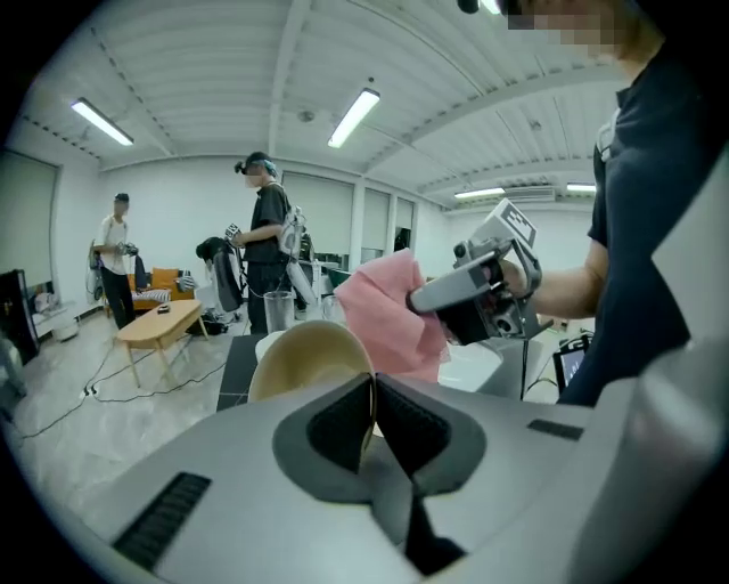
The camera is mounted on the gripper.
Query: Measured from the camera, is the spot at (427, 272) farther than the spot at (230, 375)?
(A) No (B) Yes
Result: (B) Yes
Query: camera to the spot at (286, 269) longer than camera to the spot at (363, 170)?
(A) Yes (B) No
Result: (B) No
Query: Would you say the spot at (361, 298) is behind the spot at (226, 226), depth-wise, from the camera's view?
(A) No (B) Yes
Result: (A) No
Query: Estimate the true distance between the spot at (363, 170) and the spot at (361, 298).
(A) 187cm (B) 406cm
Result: (B) 406cm
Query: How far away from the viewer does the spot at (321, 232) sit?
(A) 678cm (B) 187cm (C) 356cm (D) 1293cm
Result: (C) 356cm
